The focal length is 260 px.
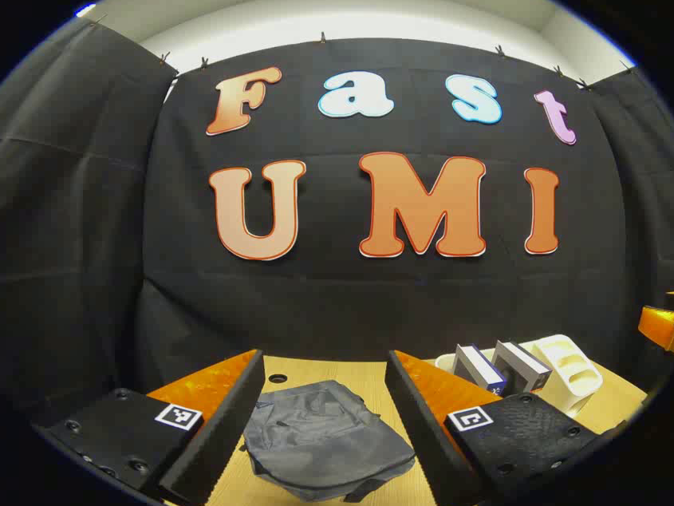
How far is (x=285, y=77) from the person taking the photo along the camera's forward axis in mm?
623

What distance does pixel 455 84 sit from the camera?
0.55 metres

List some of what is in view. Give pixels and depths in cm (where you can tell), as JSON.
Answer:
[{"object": "light wooden table", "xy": [365, 373], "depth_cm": 69.1}, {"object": "white plastic slotted bookshelf", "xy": [569, 365]}]

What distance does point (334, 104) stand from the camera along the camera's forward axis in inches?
24.48

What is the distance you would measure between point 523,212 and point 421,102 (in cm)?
45.5

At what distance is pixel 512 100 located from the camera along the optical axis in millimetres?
512

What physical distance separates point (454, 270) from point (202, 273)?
2.560 ft

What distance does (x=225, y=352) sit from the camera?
32.42 inches

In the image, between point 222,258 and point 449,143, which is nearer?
point 449,143

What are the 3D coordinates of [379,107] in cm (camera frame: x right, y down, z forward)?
(12.6, -46.5, 60.6)

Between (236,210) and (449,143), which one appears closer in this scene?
(449,143)

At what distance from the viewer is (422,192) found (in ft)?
2.06

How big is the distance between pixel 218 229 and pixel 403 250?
54.8cm

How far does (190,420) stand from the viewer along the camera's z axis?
0.06 metres

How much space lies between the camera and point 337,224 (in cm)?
68.7

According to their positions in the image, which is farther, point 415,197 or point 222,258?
point 222,258

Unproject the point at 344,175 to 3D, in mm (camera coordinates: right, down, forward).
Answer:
(21, -237, 657)

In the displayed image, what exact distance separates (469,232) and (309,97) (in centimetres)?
63.6
